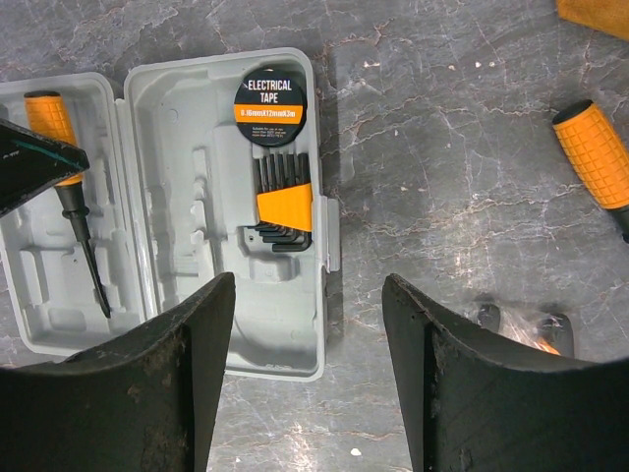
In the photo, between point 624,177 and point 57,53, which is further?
point 57,53

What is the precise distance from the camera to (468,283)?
235 millimetres

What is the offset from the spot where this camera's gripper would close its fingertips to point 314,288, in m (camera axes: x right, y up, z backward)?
(0.004, -0.016, -0.107)

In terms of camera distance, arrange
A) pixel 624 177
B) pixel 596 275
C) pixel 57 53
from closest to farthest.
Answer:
pixel 624 177 → pixel 596 275 → pixel 57 53

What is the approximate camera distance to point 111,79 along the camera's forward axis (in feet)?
0.86

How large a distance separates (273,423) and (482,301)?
17.7cm

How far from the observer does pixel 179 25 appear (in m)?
0.24

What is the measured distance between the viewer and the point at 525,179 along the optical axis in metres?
0.21

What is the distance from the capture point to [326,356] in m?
0.27

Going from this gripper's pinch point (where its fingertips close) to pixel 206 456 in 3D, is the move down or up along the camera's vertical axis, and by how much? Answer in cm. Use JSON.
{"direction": "down", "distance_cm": 4.6}

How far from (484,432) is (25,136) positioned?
25.1 cm

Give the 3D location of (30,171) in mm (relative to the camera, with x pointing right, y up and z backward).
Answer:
(-157, 37, -213)

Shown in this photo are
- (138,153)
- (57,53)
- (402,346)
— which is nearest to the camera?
(402,346)

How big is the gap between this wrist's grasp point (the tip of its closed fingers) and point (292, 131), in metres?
0.11

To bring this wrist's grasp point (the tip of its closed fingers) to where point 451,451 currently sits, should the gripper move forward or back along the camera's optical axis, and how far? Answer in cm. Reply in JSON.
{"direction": "back", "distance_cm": 6.9}

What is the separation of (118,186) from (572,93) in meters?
0.28

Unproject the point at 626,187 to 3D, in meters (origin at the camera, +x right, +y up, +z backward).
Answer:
(0.154, 0.025, -0.187)

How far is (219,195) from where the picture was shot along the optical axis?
25.3 centimetres

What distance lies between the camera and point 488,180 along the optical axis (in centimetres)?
22.0

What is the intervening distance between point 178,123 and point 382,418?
246 mm

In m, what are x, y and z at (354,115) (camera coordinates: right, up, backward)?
(0.025, 0.073, -0.230)

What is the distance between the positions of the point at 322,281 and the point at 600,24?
192 millimetres

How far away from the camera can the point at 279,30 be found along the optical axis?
0.754 feet

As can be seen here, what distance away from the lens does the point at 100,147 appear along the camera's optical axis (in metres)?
0.28

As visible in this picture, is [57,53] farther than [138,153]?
Yes

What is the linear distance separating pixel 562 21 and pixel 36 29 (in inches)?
13.09
